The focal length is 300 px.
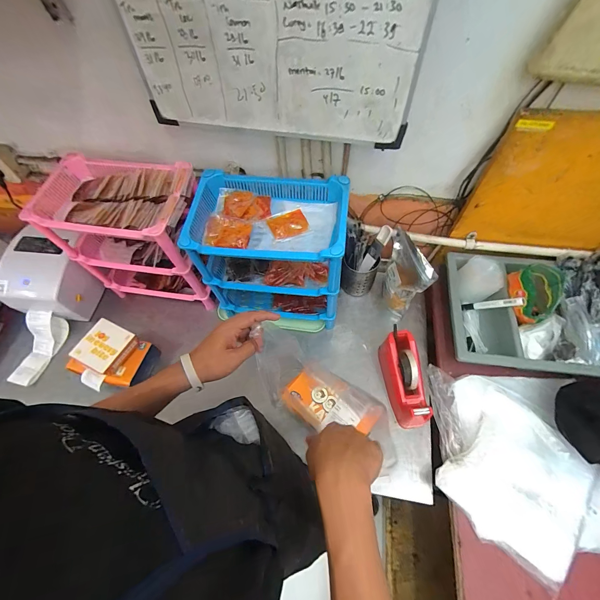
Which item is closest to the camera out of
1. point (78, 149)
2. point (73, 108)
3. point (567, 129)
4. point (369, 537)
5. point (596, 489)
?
point (369, 537)

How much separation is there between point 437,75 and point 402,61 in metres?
0.08

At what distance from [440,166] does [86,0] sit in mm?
677

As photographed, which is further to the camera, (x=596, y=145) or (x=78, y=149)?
(x=78, y=149)

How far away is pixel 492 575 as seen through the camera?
0.54m

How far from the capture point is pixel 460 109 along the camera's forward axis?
548mm

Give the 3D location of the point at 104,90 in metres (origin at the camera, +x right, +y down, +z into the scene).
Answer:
(-0.395, -0.423, 0.610)

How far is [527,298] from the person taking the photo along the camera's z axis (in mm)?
668

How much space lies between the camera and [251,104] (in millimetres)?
551

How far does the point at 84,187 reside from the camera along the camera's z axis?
70.0 centimetres

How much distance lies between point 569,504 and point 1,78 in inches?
55.38

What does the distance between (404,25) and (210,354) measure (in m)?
0.53

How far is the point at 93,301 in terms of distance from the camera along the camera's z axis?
83.0 centimetres

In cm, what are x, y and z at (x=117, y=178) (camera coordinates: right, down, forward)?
(-40.3, -26.8, 66.9)

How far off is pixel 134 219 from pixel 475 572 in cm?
92.4

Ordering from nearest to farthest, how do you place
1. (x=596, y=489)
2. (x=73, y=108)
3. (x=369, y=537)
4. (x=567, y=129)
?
(x=369, y=537) < (x=567, y=129) < (x=596, y=489) < (x=73, y=108)

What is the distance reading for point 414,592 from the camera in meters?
0.99

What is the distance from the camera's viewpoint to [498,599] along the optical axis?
52.7 cm

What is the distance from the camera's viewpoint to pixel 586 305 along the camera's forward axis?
72.3cm

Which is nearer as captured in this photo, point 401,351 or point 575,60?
point 575,60

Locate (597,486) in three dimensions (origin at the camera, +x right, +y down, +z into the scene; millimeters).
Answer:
(562, 353, 572)

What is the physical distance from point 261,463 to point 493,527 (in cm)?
46.4

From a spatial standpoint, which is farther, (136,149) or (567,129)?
(136,149)
